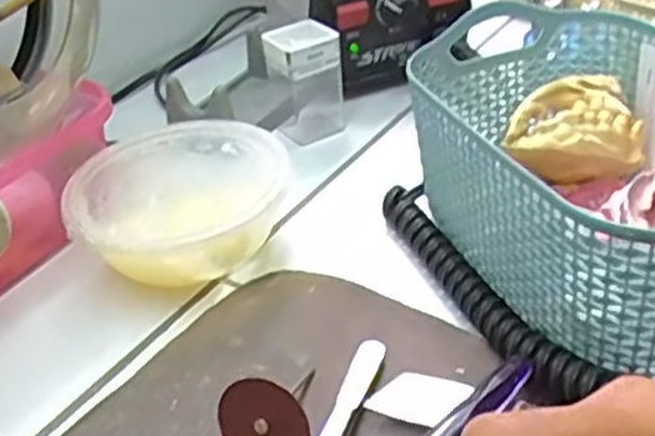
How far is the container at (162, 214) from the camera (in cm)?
37.9
